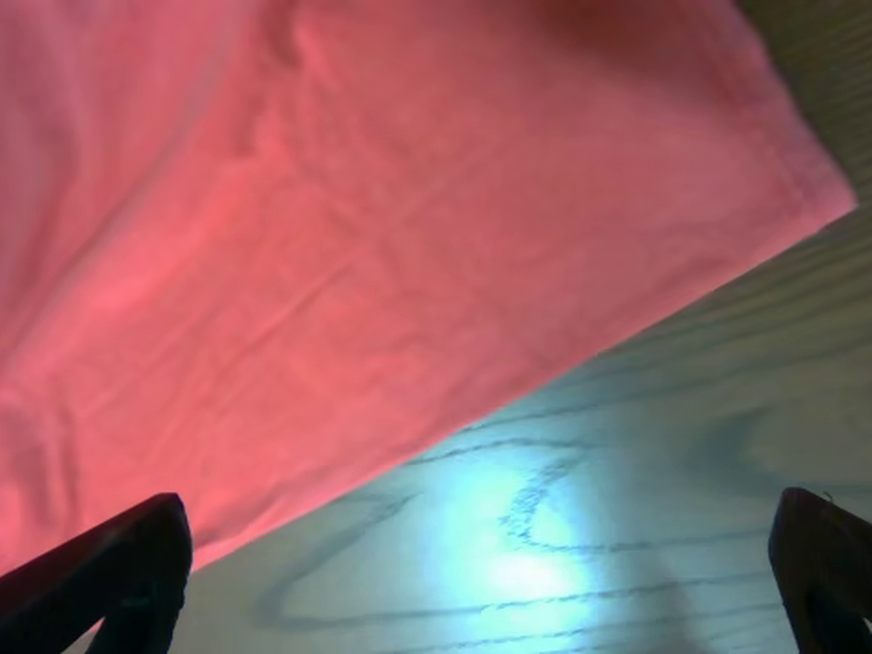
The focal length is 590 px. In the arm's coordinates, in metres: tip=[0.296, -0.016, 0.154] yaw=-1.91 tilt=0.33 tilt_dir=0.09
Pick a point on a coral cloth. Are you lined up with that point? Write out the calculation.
Coral cloth: at (289, 220)
Going straight down, the gripper lands at: (532, 356)
Offset right in the picture ≈ -0.111 m
Offset up in the picture ≈ 0.058 m
Picture right, in the arm's axes = (cos(yaw), sin(yaw)) = (cos(-1.91), sin(-1.91)) = (-0.333, -0.943)
Picture up, in the arm's axes = (-sin(yaw), cos(yaw)) = (0.943, -0.333)
Move = offset right · picture right + offset up · picture up = -0.111 · (-0.333, -0.943) + 0.058 · (0.943, -0.333) = (0.092, 0.085) m
Target = tip + move = (0.296, -0.016) + (0.092, 0.085) = (0.388, 0.069) m
Length of the move = √(0.092² + 0.085²) = 0.125 m
Lined up (within 0.02 m)? 0.125 ≥ 0.02, so no
